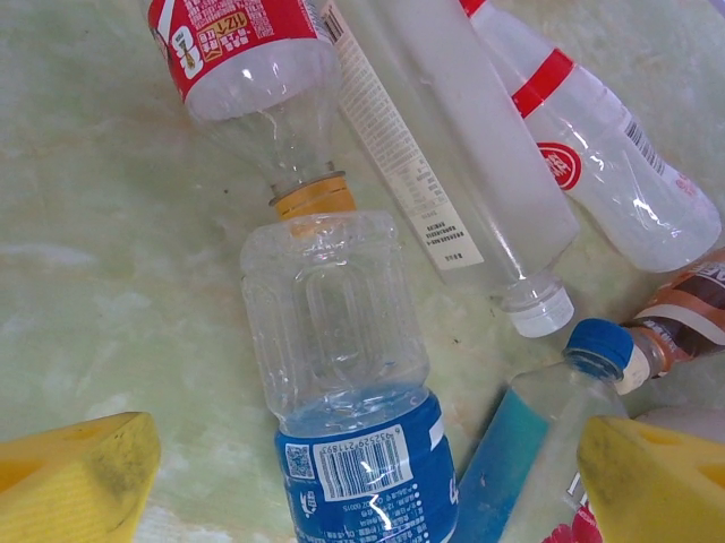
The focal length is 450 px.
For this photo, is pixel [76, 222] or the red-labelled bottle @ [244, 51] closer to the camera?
red-labelled bottle @ [244, 51]

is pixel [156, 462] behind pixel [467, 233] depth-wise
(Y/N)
N

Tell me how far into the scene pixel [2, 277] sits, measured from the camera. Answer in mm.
155

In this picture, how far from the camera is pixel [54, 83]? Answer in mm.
169

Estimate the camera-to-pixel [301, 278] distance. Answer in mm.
148

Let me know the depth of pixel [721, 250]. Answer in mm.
305

